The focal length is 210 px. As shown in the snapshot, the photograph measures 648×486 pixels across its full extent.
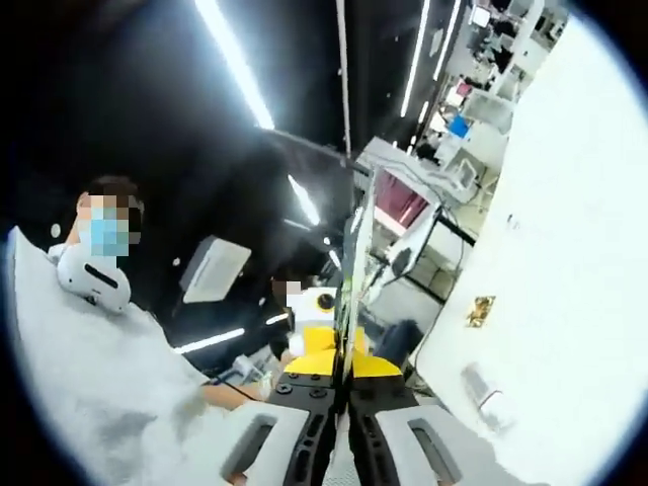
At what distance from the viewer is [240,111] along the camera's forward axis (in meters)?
1.647

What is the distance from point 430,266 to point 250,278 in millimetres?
3078

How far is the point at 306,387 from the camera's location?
73 millimetres

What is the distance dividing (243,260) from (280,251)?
1165 mm

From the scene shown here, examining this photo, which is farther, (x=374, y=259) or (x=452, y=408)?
(x=374, y=259)

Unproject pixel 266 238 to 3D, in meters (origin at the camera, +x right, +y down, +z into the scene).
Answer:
(-1.182, -0.258, 3.463)

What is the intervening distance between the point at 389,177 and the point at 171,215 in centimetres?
214.0

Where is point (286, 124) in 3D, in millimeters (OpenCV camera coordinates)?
(-671, -1702, 2380)

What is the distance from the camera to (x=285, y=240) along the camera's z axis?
3970 mm

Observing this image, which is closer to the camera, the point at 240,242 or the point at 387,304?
the point at 387,304

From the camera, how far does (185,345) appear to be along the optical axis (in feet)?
9.786

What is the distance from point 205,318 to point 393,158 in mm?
5022

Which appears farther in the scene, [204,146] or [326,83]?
[326,83]

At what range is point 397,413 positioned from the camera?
5.5 centimetres

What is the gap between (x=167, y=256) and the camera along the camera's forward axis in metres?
1.886

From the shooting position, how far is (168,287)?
82.40 inches

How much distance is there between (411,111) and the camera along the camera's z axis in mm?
4500
